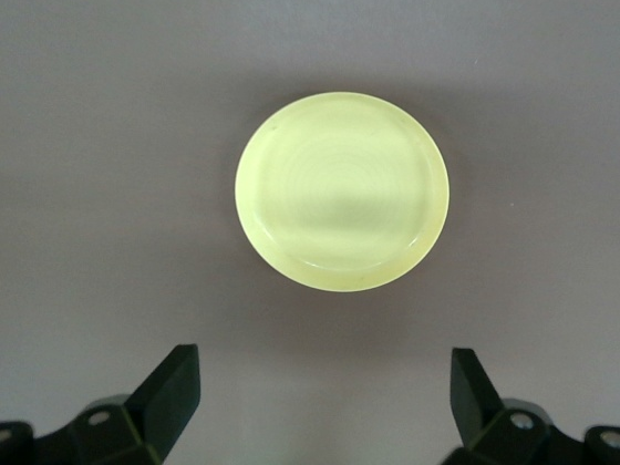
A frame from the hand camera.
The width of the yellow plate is 18.8 centimetres.
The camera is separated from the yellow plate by 38.4 centimetres.
